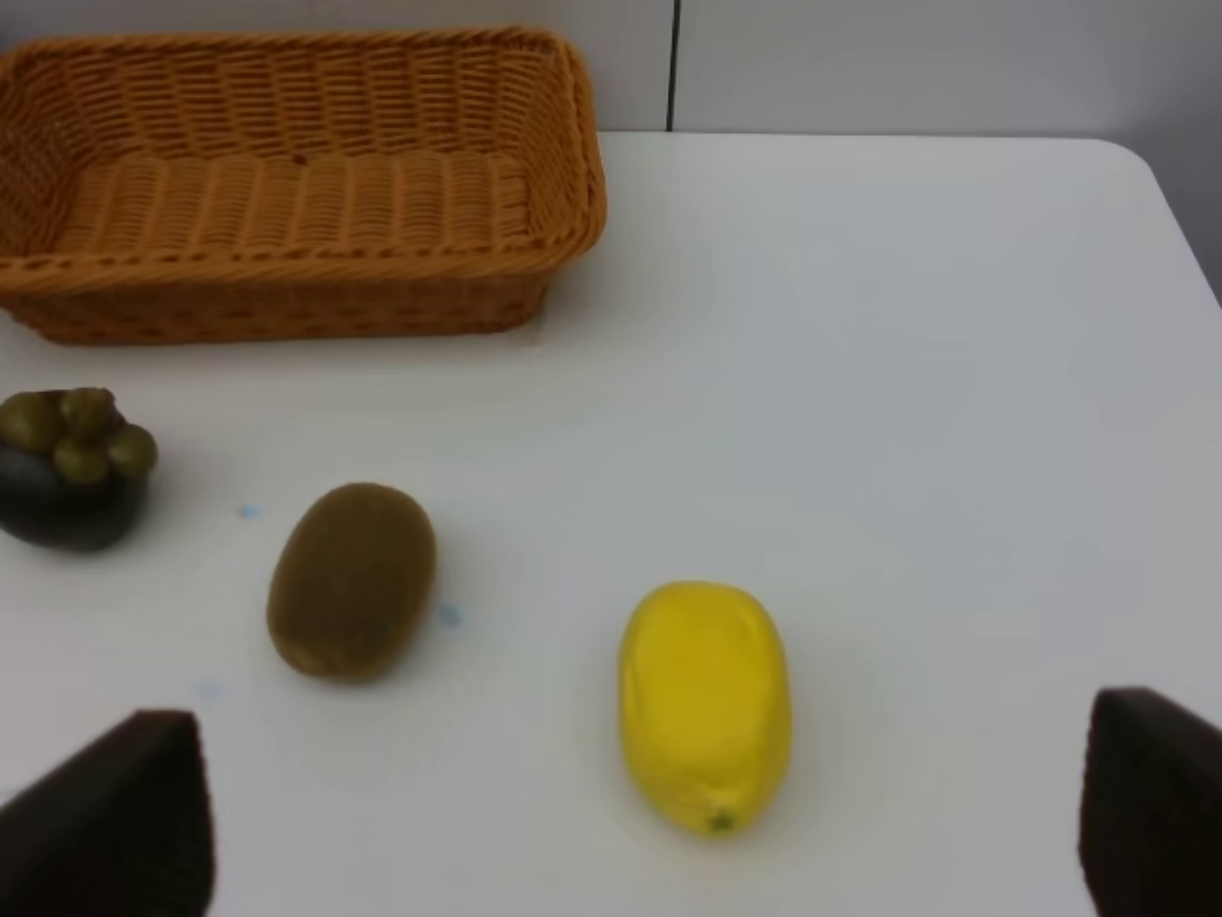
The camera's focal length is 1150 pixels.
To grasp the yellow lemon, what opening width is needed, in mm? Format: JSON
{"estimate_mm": 54}
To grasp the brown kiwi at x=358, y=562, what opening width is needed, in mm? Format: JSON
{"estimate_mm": 54}
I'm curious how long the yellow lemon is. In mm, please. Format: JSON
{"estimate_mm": 82}
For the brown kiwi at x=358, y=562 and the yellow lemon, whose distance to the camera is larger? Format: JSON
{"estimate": "brown kiwi"}
